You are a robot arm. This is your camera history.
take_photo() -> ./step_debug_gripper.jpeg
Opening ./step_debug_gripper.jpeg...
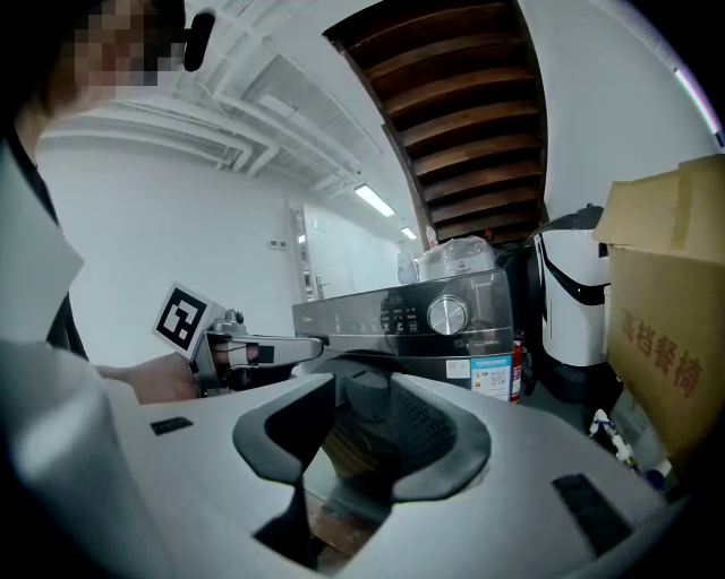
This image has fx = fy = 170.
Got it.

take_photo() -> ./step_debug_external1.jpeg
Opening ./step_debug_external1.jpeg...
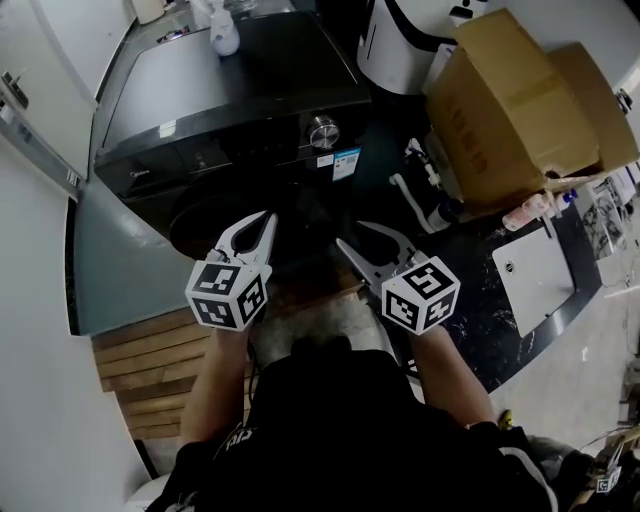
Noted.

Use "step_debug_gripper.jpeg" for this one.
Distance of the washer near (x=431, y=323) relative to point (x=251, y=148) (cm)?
Between point (x=251, y=148) and the washer near (x=431, y=323), the distance is 185 centimetres.
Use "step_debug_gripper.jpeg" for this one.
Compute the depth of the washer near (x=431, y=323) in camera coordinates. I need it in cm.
The distance from the camera to the washer near (x=431, y=323) is 27 centimetres.
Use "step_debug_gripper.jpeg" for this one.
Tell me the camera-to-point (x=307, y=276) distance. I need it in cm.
The distance from the camera to point (x=307, y=276) is 183 centimetres.
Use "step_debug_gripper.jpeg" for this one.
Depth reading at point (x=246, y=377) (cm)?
Relative to the camera, point (x=246, y=377) sits at a depth of 17 centimetres.
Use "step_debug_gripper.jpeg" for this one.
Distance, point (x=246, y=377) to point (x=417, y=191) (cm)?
The distance of point (x=246, y=377) from point (x=417, y=191) is about 169 centimetres.
